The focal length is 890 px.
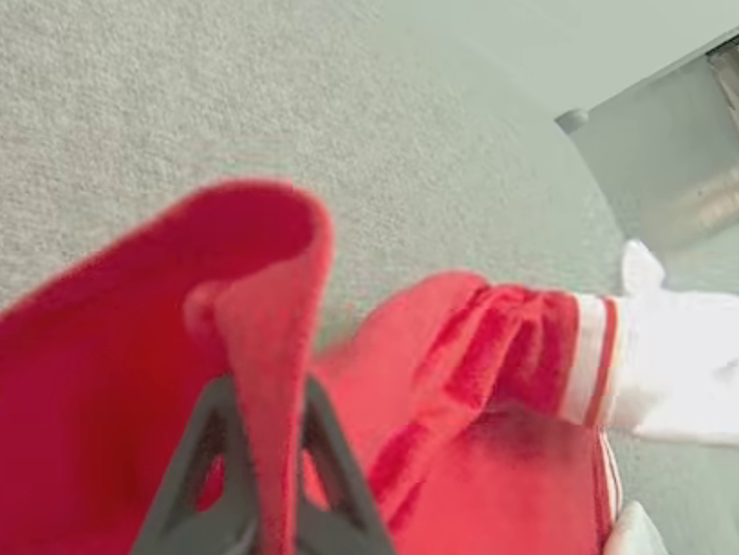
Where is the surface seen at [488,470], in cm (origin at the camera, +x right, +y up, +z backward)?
(4.5, -7.4, -34.0)

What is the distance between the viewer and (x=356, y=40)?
429 mm

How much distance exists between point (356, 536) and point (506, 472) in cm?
28.1

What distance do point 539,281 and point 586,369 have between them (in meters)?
0.17

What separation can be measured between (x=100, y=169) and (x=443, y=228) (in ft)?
0.64

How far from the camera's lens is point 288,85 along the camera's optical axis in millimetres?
346

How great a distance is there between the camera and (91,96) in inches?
9.73

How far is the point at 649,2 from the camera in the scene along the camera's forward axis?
1.11 m

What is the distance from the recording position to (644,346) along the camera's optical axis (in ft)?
1.05

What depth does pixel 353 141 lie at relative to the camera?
14.47 inches

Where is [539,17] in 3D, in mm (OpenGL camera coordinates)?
(192, 300, -1082)

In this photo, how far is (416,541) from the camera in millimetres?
284

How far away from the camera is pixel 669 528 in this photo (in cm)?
49.4

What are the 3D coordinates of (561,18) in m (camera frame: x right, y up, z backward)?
(0.220, 0.302, -1.100)

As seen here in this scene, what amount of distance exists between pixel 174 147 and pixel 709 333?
0.20 meters

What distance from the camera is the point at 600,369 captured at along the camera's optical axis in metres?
0.31
